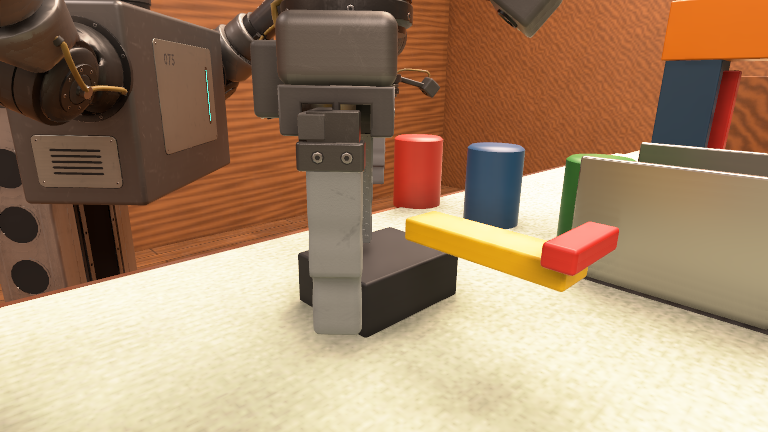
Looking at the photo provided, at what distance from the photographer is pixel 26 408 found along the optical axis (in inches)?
8.19

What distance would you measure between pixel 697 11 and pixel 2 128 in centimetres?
92.6

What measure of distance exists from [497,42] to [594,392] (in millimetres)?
3879

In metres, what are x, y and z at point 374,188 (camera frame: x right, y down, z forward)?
(-0.080, -0.231, 3.787)

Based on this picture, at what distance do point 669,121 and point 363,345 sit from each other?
44.4cm

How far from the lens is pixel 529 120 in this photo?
142.82 inches

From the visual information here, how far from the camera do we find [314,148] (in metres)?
0.168

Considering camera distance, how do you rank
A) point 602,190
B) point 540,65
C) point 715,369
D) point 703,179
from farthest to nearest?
point 540,65
point 602,190
point 703,179
point 715,369

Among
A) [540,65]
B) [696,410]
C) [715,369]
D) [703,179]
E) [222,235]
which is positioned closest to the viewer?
[696,410]

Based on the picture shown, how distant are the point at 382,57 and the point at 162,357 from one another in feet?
0.652

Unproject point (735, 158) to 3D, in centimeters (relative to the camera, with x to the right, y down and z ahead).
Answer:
(30.5, -5.0, 39.2)

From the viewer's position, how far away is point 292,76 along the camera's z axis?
0.577 ft

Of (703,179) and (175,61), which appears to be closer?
(703,179)

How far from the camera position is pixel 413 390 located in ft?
0.736

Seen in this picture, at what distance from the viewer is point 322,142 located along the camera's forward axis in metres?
0.169

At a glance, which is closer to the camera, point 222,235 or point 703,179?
point 703,179

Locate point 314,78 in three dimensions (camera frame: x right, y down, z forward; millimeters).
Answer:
(-27, -54, 176)

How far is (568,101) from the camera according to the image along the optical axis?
3379 millimetres

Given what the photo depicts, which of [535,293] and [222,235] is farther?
[222,235]

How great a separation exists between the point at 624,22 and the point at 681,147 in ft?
10.399

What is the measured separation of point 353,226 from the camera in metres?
0.178

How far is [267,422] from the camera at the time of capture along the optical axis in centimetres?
20.2

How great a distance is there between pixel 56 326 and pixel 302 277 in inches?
5.95
